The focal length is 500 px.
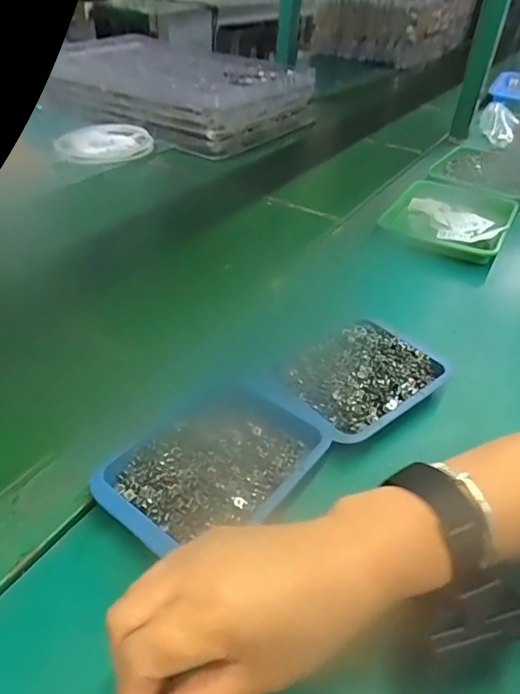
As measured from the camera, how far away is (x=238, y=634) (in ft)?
0.65

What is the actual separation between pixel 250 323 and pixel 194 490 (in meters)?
0.54

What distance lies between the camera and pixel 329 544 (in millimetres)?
228

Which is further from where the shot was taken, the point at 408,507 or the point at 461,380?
the point at 461,380

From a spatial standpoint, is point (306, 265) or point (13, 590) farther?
point (306, 265)

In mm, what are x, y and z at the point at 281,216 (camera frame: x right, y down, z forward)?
(34, -206, 783)

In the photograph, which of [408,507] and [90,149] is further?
[90,149]

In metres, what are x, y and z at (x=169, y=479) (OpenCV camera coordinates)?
(-0.064, 0.094, 0.352)

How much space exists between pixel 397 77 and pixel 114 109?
124.4 cm

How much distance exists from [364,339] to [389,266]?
0.28 metres

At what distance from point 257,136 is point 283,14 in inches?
13.67

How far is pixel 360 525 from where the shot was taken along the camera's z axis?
0.24 meters

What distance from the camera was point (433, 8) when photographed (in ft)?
6.33

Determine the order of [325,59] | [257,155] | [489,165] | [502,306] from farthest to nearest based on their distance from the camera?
[325,59] > [257,155] > [489,165] > [502,306]

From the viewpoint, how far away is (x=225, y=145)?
3.119ft

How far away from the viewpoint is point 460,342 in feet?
2.46

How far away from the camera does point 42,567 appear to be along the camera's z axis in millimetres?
332

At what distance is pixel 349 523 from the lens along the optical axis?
24.5cm

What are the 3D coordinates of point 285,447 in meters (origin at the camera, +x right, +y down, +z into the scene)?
(0.020, 0.079, 0.390)

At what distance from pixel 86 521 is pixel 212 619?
185 mm

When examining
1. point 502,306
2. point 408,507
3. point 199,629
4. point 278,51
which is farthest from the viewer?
point 278,51

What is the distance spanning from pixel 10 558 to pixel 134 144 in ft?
2.67

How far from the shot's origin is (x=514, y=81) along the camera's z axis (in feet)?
5.36
